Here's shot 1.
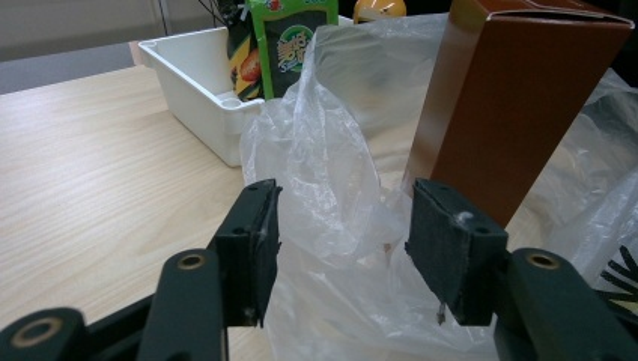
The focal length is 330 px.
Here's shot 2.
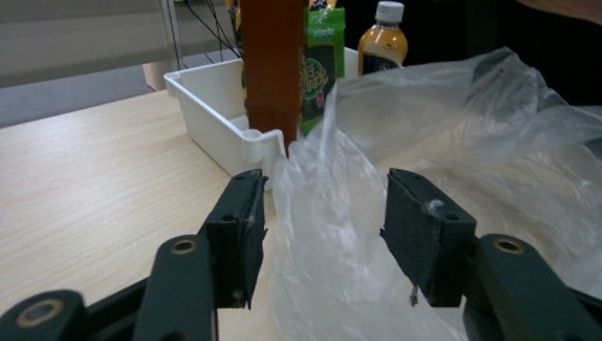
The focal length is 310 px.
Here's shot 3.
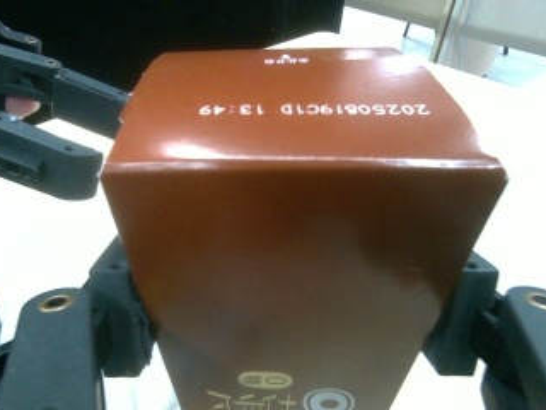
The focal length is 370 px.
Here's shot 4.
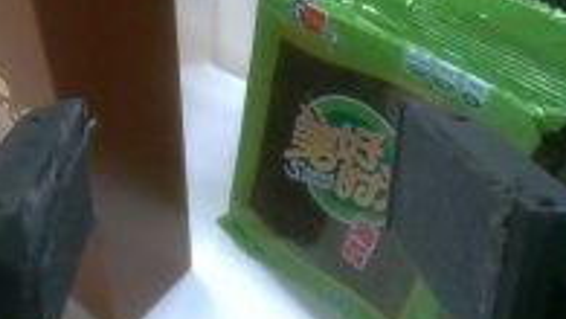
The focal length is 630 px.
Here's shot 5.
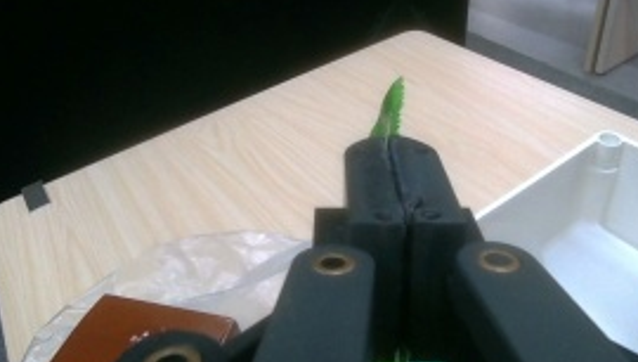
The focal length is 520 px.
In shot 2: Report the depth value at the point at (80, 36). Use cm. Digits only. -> 130.1
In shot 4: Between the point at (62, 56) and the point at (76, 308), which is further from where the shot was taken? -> point at (76, 308)
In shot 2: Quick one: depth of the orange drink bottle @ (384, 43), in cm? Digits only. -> 36.4
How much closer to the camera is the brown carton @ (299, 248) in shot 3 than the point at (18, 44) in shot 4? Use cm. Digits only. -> 9.5
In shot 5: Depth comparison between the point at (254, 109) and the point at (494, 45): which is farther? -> point at (494, 45)
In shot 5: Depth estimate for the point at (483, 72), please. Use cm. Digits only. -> 63.2
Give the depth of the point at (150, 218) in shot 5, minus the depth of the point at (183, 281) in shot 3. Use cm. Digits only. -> 43.8
